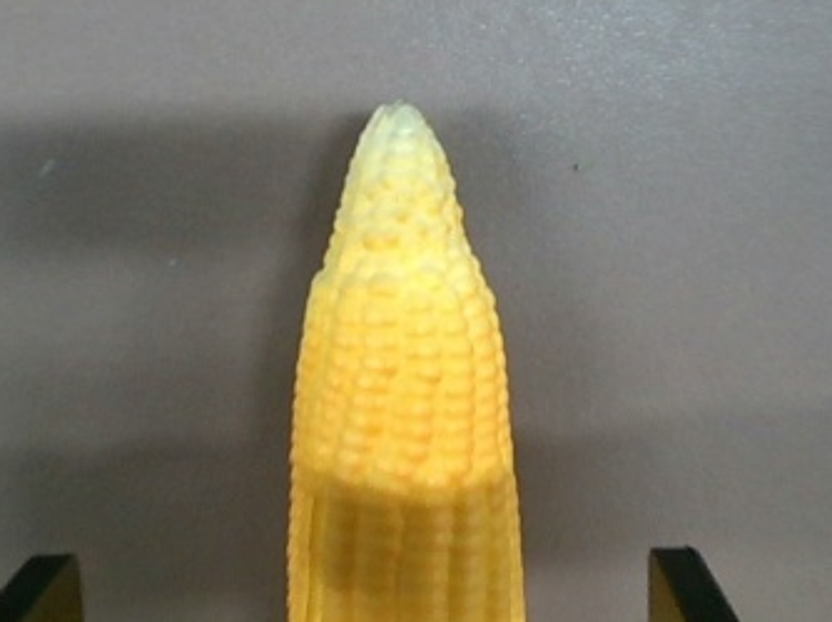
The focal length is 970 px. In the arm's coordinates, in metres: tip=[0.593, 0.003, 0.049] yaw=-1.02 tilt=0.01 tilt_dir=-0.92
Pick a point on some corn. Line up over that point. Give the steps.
Corn: pixel (407, 583)
Where the gripper would land: (368, 560)
Gap right in the picture ≈ 0.007 m
Gap up in the picture ≈ -0.004 m
Picture right, in the arm's axes = (cos(yaw), sin(yaw)) = (cos(-1.02), sin(-1.02)) = (0.523, -0.852)
Picture up, in the arm's axes = (-sin(yaw), cos(yaw)) = (0.852, 0.523)
Move = gap right * picture right + gap up * picture up = 0.007 * (0.523, -0.852) + (-0.004) * (0.852, 0.523) = (0.000, -0.008) m
Target = tip + move = (0.593, 0.003) + (0.000, -0.008) = (0.593, -0.005) m
Distance to move = sqrt(0.000^2 + (-0.008)^2) = 0.008 m
Lined up before the move (within 0.02 m)? 0.008 < 0.02, so yes
